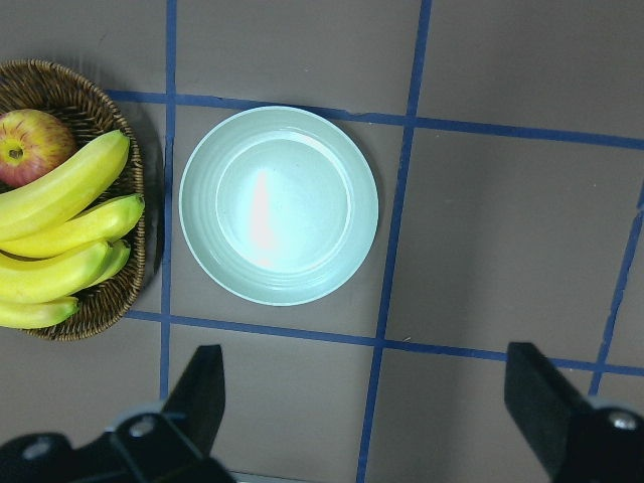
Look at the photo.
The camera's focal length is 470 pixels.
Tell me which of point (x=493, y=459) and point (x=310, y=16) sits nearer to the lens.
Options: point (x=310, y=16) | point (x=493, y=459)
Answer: point (x=310, y=16)
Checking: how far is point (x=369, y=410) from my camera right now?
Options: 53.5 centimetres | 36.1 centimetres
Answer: 53.5 centimetres
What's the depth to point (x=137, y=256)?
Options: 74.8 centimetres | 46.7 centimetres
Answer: 46.7 centimetres
